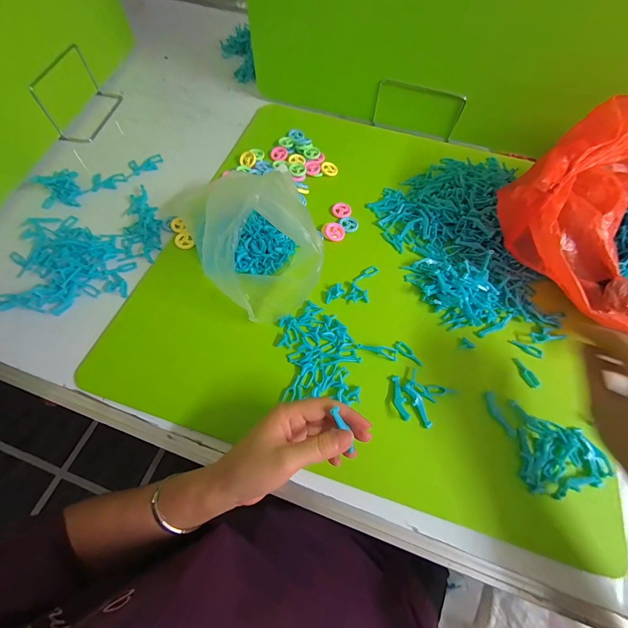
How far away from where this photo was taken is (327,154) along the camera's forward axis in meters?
0.54

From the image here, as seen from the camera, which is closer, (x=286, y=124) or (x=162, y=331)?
(x=162, y=331)

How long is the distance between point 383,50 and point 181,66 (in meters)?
0.40

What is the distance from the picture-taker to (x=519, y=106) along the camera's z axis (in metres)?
0.65

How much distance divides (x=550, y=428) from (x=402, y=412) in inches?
6.43

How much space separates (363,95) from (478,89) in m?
0.24

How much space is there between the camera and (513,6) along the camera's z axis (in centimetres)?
55.1

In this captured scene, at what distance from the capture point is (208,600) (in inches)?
8.73

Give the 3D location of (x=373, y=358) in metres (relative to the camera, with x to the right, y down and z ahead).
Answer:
(0.073, 0.055, 0.383)

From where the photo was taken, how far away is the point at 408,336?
1.319ft

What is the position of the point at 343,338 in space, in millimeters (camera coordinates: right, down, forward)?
(37, 30, 385)

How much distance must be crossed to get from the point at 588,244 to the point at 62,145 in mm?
779

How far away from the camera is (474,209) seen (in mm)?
455

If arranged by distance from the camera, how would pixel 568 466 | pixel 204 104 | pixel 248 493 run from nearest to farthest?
1. pixel 248 493
2. pixel 568 466
3. pixel 204 104

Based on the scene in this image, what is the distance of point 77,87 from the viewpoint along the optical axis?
0.54m

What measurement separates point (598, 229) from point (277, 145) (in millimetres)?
472

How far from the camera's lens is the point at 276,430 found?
274mm

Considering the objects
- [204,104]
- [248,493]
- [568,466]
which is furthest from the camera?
[204,104]

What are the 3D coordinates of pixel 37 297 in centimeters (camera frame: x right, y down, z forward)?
(-34.8, -2.1, 39.1)

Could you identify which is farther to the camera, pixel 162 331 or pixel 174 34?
pixel 174 34

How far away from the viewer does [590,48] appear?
0.56 m

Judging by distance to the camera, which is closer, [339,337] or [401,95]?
[339,337]

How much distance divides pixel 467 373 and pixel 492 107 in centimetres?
61.2
